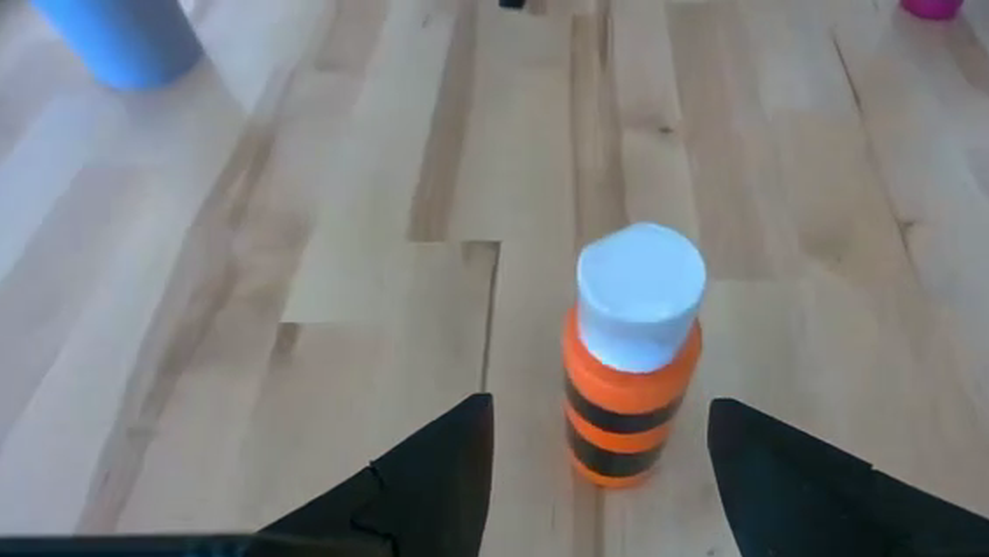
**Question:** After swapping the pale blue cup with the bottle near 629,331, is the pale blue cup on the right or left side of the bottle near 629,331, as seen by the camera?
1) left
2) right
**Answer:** 2

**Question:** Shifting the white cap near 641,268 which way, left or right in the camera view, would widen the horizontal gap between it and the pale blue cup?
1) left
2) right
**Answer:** 2

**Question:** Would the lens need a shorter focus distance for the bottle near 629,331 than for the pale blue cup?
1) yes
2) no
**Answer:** 1

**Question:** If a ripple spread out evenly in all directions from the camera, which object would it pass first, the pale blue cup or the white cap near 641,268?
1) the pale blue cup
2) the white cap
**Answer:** 2

